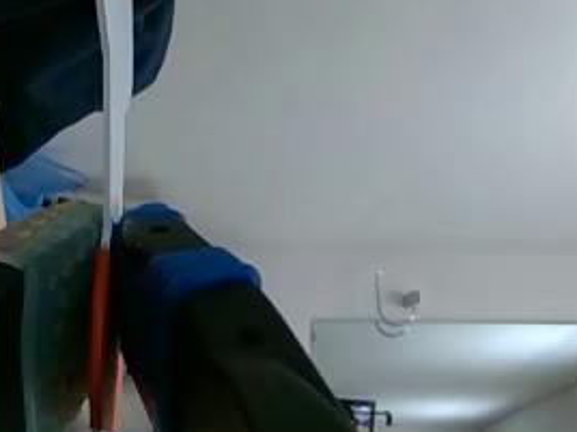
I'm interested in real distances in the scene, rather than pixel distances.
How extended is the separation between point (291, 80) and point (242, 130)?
0.735ft

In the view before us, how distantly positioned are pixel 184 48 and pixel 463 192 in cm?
85.1

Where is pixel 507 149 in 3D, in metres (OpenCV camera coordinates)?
(0.465, -0.144, 1.878)

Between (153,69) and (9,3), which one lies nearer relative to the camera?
(9,3)

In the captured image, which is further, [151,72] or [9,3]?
[151,72]

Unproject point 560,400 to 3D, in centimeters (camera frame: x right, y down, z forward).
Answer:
(81.7, 56.1, 265.0)

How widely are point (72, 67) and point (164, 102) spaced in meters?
1.170

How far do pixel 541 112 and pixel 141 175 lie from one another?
0.925 meters

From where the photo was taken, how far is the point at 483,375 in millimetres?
2693

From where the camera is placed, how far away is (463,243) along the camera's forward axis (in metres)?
2.390

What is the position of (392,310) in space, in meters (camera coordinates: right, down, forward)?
(0.294, 0.273, 2.481)

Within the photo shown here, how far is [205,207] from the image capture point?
2.227m

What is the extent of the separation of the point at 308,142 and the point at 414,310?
798mm

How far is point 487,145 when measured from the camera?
1.861 meters

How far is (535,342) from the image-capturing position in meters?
2.487

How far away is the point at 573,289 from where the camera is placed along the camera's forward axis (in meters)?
2.428

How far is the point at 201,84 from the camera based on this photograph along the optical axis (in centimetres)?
167.4

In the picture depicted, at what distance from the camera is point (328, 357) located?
2.646 meters

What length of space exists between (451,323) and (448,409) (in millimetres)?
635

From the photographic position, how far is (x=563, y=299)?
2.424m
